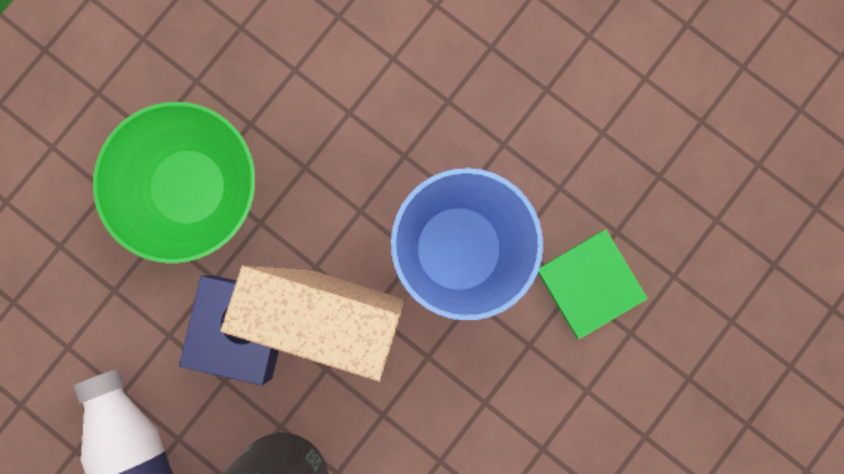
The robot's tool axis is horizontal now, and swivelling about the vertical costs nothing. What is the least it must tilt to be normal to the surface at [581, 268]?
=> 90 deg
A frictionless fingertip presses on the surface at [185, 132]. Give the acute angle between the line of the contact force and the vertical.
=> 47 deg
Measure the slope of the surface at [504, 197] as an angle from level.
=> 81 deg
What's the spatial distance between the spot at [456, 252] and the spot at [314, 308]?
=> 9.8 inches
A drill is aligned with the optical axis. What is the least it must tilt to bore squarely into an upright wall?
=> 87 deg
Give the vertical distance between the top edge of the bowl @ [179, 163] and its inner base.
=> 1.3 inches
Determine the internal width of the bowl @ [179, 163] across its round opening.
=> 4.1 inches
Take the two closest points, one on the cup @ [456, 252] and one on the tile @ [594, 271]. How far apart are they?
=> 0.9 inches
